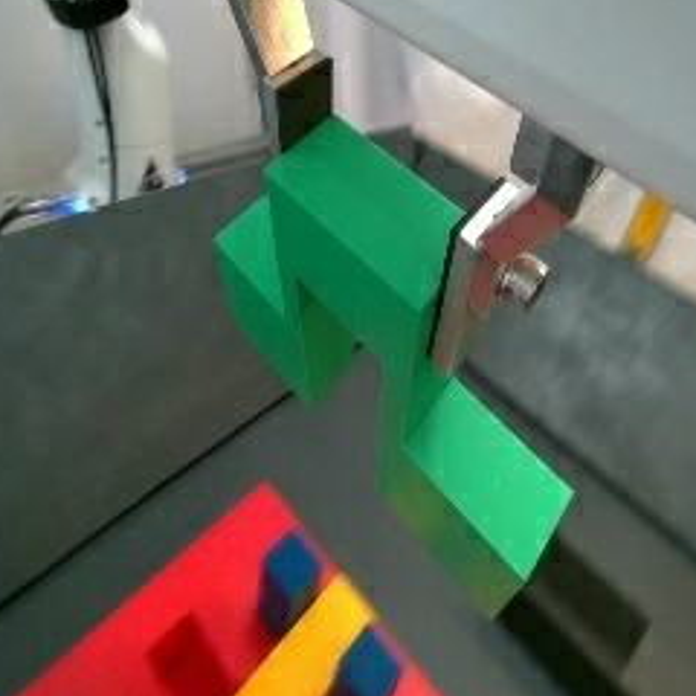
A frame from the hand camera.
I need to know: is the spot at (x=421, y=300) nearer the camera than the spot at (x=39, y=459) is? Yes.
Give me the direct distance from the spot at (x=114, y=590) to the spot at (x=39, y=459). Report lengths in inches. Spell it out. Four inches.
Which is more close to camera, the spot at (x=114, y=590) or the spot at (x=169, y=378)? The spot at (x=114, y=590).
